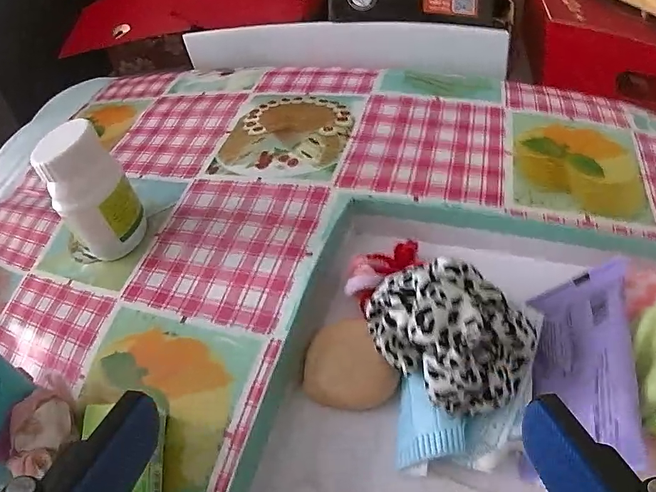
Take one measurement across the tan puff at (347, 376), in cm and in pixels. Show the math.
True size ≈ 4.9 cm
Endpoints: (318, 330), (368, 410)
Size in pixels = √((368 − 318)² + (410 − 330)²) = 94 px
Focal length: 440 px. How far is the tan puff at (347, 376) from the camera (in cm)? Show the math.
Distance from the camera = focal length × true size / size in pixels = 440 × 4.9 / 94 = 22.9 cm
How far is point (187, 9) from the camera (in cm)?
48.5
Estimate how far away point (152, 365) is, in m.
0.250
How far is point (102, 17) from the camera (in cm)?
58.8
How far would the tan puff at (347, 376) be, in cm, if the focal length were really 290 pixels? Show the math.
Distance from the camera = focal length × true size / size in pixels = 290 × 4.9 / 94 = 15.1 cm
